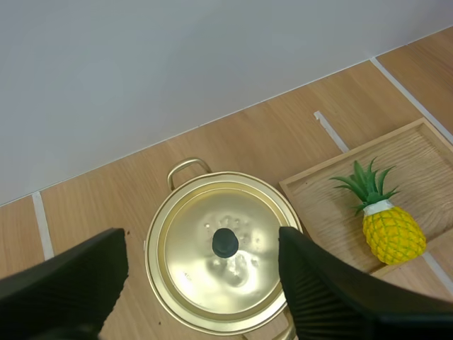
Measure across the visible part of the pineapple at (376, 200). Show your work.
True size ≈ 12.6 cm
Opposite edges: (355, 161), (409, 259)
Apparent size = √((409 − 355)² + (259 − 161)²) = 112 px
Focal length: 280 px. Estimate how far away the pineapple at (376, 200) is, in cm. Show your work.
Distance from the camera = focal length × true size / apparent size = 280 × 12.6 / 112 = 31.5 cm
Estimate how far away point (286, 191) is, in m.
0.374
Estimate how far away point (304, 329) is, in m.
0.088
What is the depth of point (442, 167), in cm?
40.3
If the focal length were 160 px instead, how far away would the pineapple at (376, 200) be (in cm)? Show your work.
Distance from the camera = focal length × true size / apparent size = 160 × 12.6 / 112 = 18.0 cm
